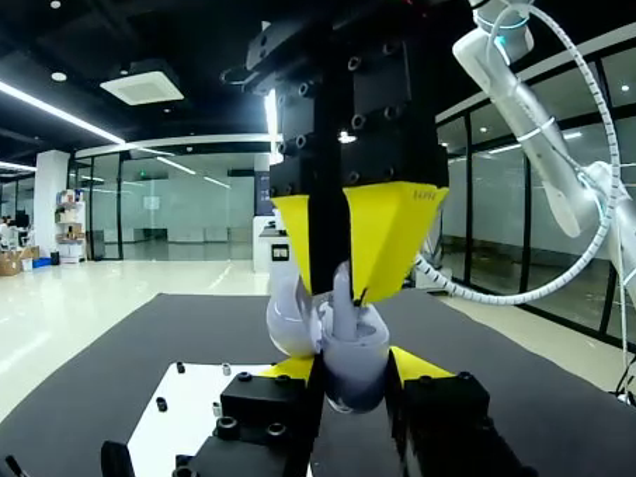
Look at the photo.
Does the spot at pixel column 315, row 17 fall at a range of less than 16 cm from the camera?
yes
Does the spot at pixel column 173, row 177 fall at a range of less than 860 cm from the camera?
yes
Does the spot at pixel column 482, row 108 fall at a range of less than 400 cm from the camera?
yes
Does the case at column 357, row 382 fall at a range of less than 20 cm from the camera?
yes
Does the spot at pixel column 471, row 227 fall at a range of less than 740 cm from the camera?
yes
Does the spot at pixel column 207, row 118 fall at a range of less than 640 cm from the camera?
yes
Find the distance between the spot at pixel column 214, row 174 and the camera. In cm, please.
~501 cm
